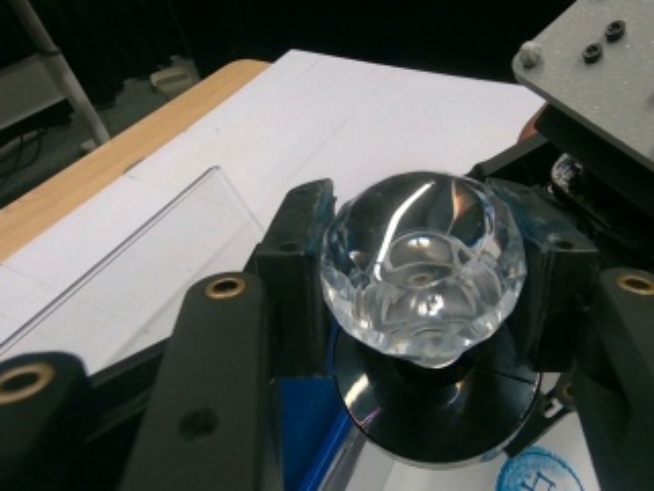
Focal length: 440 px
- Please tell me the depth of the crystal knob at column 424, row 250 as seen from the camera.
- 0.090 m
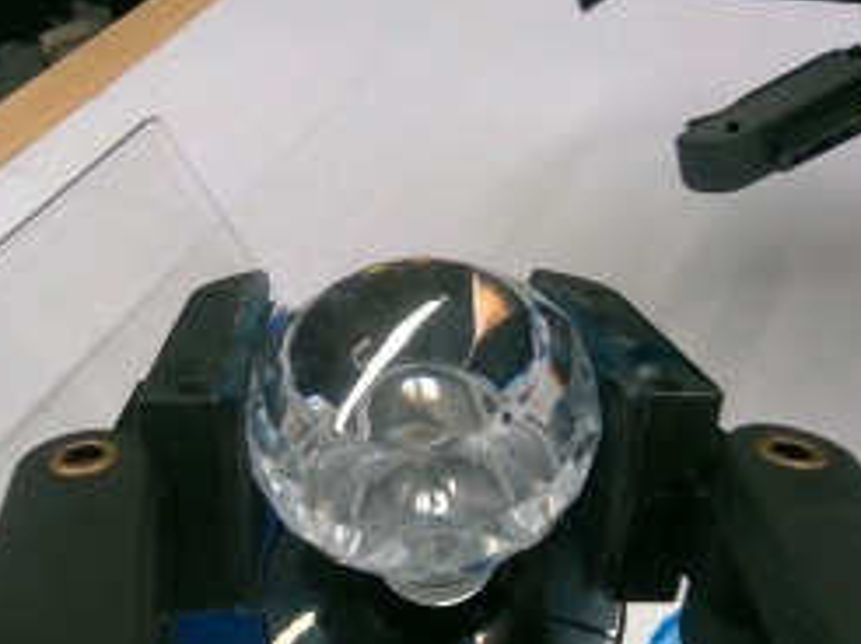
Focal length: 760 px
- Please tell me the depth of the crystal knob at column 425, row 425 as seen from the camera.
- 0.090 m
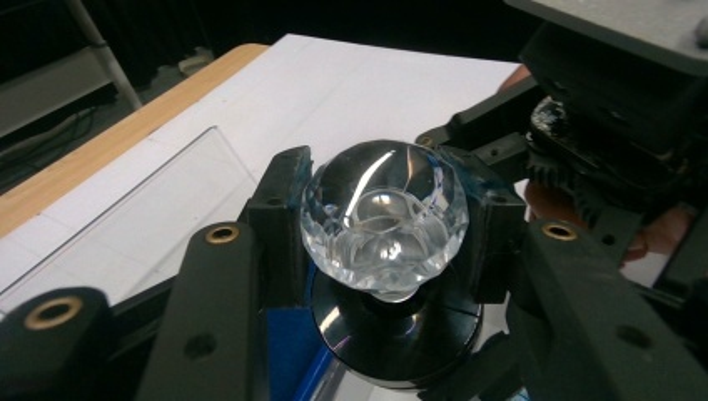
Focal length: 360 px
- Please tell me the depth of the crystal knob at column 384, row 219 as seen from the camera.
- 0.087 m
